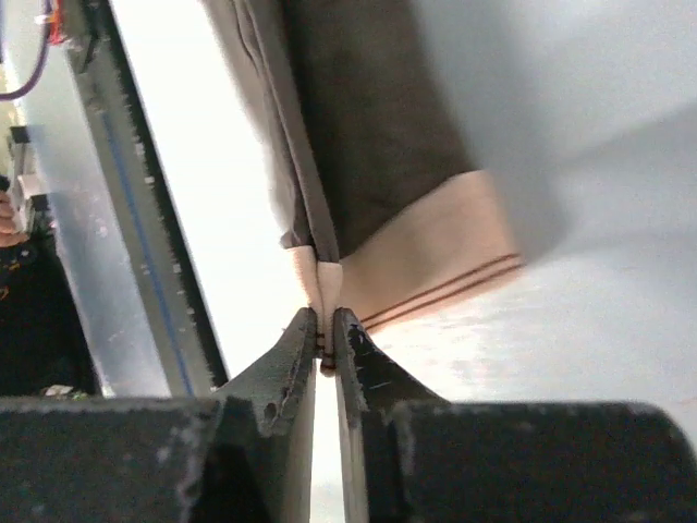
Input: Figure out whether the metal rail @ x=141, y=218 or point x=359, y=296 is nearer the camera. Tell me briefly.
Output: Point x=359, y=296 is in front.
Input: Figure out whether point x=445, y=235 or point x=356, y=234 is nearer the camera. Tell me briefly.
Output: Point x=445, y=235 is in front.
Input: Figure out whether point x=644, y=93 or point x=88, y=289 is nearer the camera. Tell me briefly.
Output: Point x=644, y=93 is in front.
